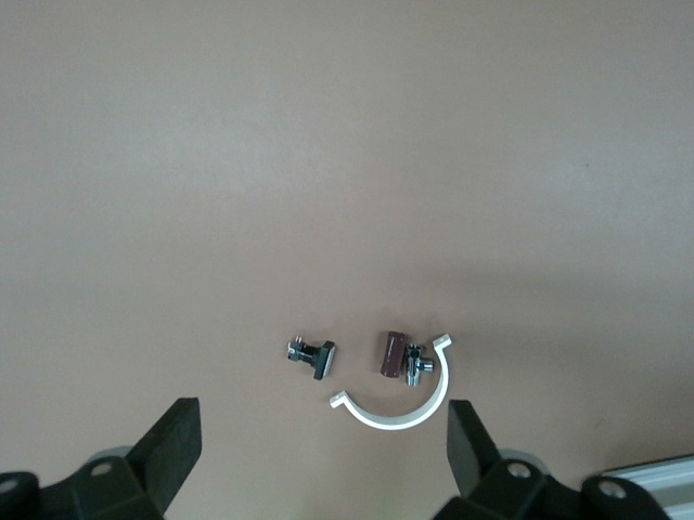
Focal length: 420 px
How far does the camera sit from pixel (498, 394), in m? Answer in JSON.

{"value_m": 0.623}

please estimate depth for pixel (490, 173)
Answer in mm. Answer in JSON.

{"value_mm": 579}

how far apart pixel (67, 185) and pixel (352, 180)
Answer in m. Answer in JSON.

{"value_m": 0.408}

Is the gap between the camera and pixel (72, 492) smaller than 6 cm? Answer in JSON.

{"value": false}

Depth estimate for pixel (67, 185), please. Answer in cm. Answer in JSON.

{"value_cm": 59.6}

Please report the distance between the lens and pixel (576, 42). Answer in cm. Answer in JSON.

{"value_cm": 55.3}

